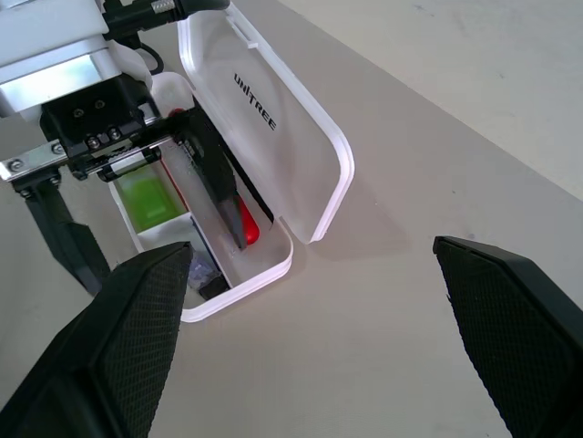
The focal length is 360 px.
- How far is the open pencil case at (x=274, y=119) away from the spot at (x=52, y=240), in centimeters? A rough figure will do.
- about 13 centimeters
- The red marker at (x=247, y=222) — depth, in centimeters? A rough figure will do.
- about 23 centimeters
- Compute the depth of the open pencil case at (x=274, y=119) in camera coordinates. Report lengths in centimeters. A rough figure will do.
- about 21 centimeters
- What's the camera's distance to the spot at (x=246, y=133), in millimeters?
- about 248 millimeters
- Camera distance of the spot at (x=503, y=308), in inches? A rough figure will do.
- about 3 inches
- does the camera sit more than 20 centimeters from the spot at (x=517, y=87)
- yes
